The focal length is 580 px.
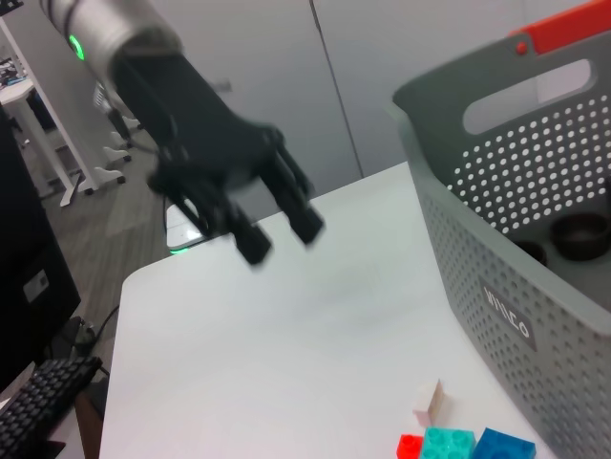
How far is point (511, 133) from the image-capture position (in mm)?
455

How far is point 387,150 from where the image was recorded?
85.6 centimetres

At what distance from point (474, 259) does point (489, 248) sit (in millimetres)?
51

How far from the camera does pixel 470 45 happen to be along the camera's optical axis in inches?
30.50

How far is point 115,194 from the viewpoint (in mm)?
3148

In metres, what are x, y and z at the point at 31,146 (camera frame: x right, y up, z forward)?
(-1.843, 0.556, 3.834)

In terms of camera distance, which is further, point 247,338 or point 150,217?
point 150,217

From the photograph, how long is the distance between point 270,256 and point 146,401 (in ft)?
0.69

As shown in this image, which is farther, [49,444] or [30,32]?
[30,32]

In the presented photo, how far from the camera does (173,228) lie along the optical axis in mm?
1993

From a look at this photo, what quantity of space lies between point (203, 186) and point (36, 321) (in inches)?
23.70

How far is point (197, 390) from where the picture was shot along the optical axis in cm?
49.8

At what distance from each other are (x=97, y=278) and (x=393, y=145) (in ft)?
5.96

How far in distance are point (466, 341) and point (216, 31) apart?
49.6 centimetres

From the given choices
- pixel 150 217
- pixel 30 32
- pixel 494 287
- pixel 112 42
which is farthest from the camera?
pixel 30 32

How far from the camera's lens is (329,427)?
41.5 cm

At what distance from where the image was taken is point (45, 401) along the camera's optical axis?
2.829 ft

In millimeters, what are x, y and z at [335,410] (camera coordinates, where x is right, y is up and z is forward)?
(18, -132, 428)

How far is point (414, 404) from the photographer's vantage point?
1.311ft

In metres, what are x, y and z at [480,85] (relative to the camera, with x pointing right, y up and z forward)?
(0.125, 0.108, 0.432)

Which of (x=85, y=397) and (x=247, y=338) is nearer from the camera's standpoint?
(x=247, y=338)

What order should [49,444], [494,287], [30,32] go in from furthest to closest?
[30,32] > [49,444] > [494,287]

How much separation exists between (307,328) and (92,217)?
8.849ft
